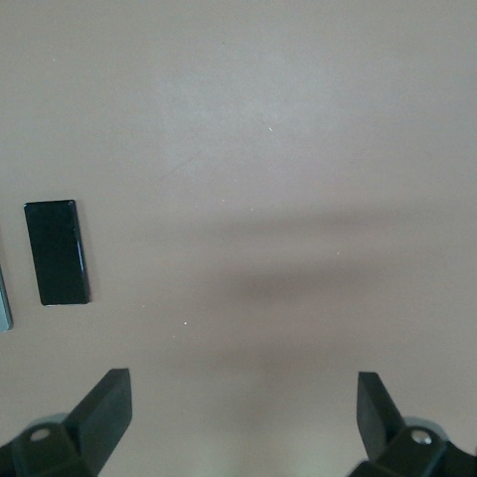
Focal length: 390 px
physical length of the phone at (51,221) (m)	0.154
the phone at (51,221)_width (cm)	7.7
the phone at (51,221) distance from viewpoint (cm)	55.2
